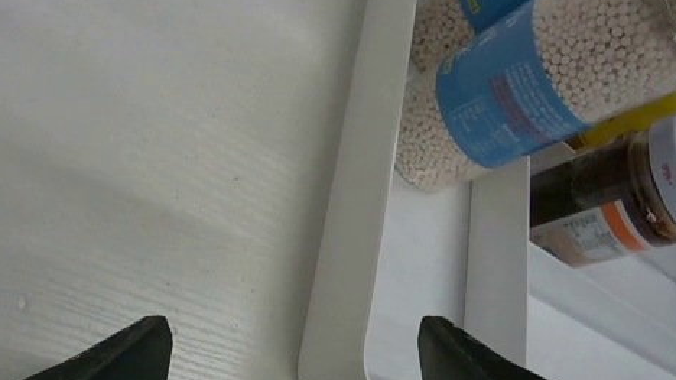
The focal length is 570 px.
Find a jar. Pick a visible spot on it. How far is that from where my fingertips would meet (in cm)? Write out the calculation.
Where the fingertips would meet: at (292, 329), depth: about 14.9 cm
Jar: at (653, 190), depth: about 26.0 cm
Forward = object depth - fingertip depth = 26.0 - 14.9 = 11.1 cm
Right of the fingertips: about 16.5 cm
Down from the fingertips: about -5.2 cm
Straight-line distance = sqrt(forward^2 + right^2 + down^2) = sqrt(11.1^2 + 16.5^2 + (-5.2)^2) = 20.6 cm
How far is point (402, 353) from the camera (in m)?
0.260
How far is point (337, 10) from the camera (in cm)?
29.5
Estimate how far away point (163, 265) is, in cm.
20.5
